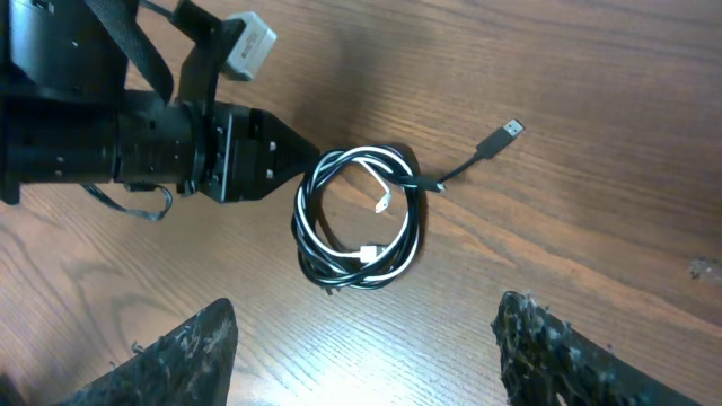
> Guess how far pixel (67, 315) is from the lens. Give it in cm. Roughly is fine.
45 cm
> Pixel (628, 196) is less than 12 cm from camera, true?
No
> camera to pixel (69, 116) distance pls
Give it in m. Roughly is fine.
0.19 m
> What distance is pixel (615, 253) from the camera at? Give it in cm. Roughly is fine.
26 cm
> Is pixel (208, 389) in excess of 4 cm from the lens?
Yes
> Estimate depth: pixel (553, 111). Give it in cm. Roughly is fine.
30 cm
